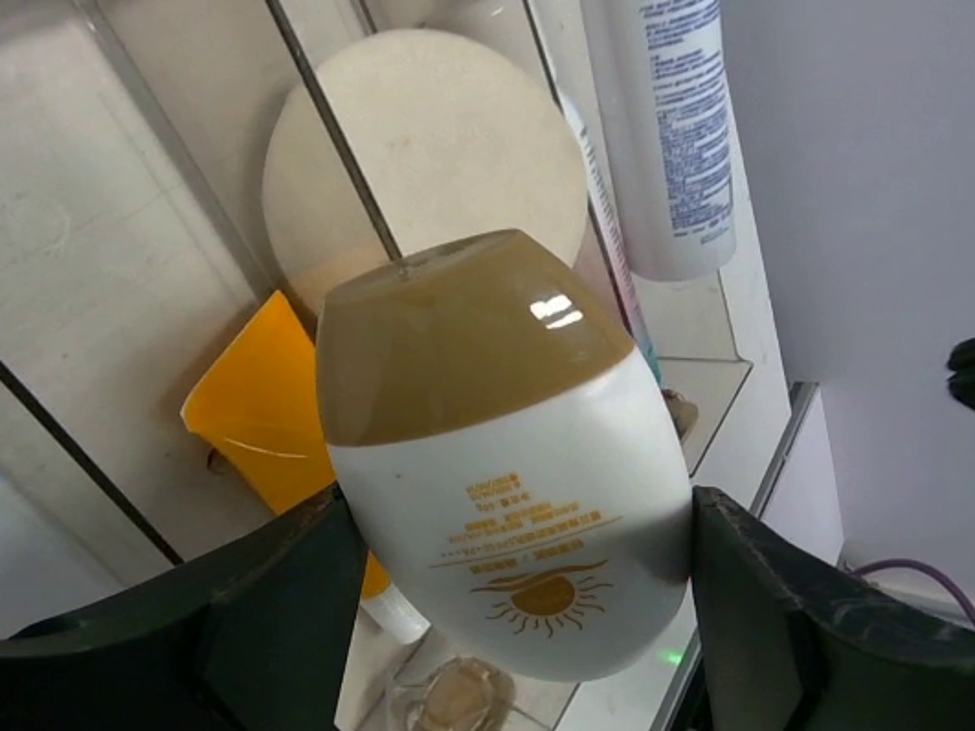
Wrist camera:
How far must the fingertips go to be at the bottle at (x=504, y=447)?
~1.4 inches
